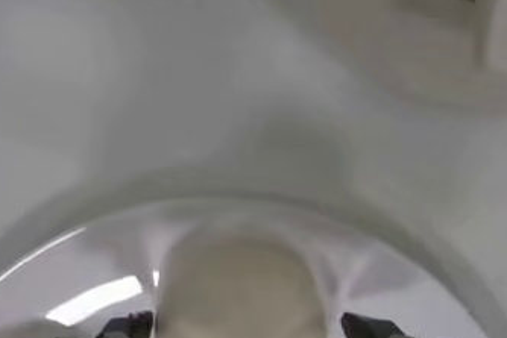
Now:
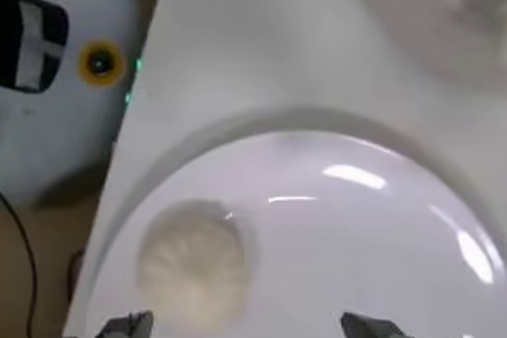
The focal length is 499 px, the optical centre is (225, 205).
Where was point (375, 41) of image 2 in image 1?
[292, 51]
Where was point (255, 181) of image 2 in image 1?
[120, 282]
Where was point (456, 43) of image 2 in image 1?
[407, 44]
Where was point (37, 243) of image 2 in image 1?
out of view
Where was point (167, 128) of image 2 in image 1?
out of view
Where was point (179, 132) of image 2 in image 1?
[10, 211]
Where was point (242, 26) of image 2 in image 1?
[94, 45]
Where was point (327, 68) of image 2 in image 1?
[224, 97]
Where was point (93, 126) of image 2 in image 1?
hidden
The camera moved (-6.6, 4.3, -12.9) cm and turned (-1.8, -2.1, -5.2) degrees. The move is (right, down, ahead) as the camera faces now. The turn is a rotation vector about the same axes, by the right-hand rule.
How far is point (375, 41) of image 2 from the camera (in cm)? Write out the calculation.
Same point in image 1: (292, 51)
Lens distortion: small
Without the rotation = (292, 51) rotated by (1.8, 2.1, 5.2) degrees = (326, 40)
Shift in x = 326 − 375 = -49 px
Pixels from centre = 326 − 225 = 101 px
Depth = (focal length × move right − pixels from centre × move ahead) ÷ shift = (499 × (-6.6) − 101 × (-12.9)) ÷ (-49) = (-3293.4 − (-1302.9)) ÷ (-49) = -1990.5 ÷ (-49) = 40.6 cm
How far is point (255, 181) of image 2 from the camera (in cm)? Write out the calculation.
Same point in image 1: (120, 282)
Lens distortion: small
Without the rotation = (120, 282) rotated by (1.8, 2.1, 5.2) degrees = (134, 257)
Shift in x = 134 − 255 = -121 px
Pixels from centre = 134 − 225 = -91 px
Depth = (focal length × move right − pixels from centre × move ahead) ÷ shift = (499 × (-6.6) − (-91) × (-12.9)) ÷ (-121) = (-3293.4 − 1173.9) ÷ (-121) = -4467.3 ÷ (-121) = 36.9 cm
